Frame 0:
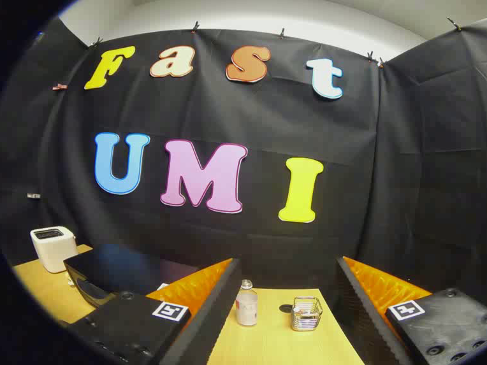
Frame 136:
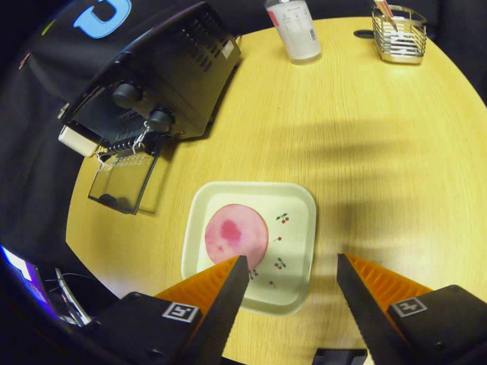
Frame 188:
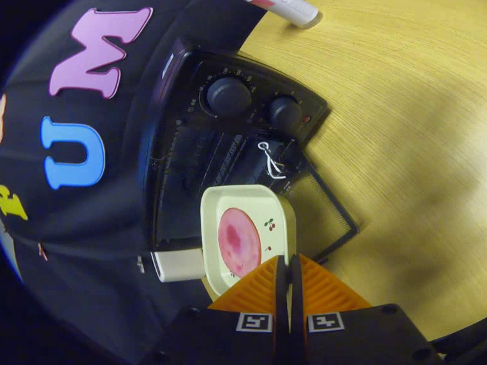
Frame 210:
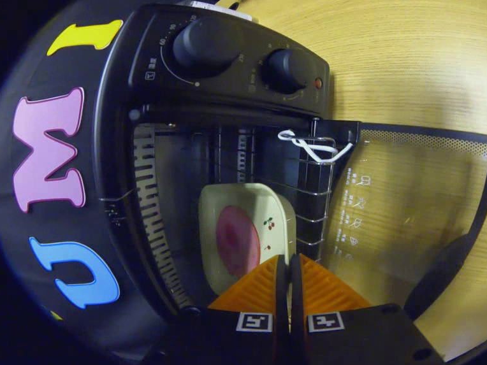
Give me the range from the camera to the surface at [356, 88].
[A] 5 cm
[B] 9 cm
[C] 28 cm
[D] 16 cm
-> [D]
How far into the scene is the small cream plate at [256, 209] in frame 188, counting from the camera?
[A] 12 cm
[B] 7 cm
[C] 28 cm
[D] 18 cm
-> [D]
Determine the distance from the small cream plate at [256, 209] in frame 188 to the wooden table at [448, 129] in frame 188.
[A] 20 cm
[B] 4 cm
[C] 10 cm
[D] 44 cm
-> [A]
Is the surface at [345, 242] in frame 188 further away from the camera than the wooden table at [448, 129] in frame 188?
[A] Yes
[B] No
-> [A]
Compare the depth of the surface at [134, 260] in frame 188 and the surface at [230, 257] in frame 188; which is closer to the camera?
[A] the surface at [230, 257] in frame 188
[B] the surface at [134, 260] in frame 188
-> [A]
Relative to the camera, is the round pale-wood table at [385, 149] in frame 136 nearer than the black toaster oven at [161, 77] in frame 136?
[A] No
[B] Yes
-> [B]
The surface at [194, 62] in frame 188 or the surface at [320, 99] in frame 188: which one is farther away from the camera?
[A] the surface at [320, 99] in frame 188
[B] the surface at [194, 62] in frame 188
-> [A]
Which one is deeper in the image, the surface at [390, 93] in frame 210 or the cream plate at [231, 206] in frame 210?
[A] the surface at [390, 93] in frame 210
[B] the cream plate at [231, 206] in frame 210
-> [B]
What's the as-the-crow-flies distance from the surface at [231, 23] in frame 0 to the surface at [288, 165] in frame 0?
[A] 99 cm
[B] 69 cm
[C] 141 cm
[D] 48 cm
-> [A]
